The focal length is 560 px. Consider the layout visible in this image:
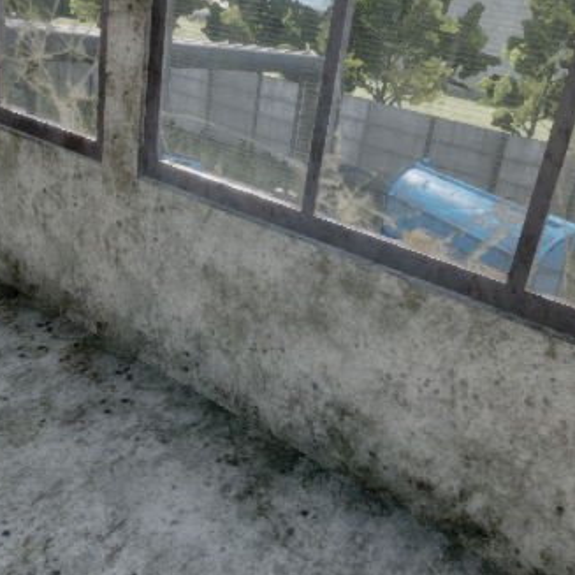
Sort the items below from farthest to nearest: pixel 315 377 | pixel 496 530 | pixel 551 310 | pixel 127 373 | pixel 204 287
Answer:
pixel 127 373
pixel 204 287
pixel 315 377
pixel 496 530
pixel 551 310

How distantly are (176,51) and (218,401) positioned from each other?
11.3 metres

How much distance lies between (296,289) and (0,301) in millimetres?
1658

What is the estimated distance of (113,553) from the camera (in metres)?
1.74

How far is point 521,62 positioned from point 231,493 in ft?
87.2

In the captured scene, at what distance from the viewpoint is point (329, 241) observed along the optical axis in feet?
6.12

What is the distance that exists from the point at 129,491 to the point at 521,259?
1.42m

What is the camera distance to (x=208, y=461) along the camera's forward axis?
209 centimetres

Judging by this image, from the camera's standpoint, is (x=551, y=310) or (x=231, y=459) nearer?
(x=551, y=310)

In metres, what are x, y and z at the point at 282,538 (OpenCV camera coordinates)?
(0.00, 0.76, 1.84)

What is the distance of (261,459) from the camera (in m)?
2.13

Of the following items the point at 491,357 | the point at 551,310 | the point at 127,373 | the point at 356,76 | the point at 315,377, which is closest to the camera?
the point at 551,310

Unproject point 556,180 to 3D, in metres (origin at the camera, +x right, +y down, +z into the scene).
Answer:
(0.71, -0.28, 1.40)

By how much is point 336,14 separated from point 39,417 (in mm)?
1742

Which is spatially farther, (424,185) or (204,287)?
(424,185)

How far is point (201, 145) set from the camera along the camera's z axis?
81.1 feet

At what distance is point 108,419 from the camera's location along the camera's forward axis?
223 centimetres

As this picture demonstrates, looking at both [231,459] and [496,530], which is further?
[231,459]

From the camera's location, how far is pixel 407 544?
1867 millimetres

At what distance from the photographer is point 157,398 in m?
2.37

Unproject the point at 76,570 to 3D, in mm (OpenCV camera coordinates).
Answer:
(-556, 750, 1687)

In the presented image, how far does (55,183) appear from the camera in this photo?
2583 millimetres

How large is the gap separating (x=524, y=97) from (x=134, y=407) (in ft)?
90.9
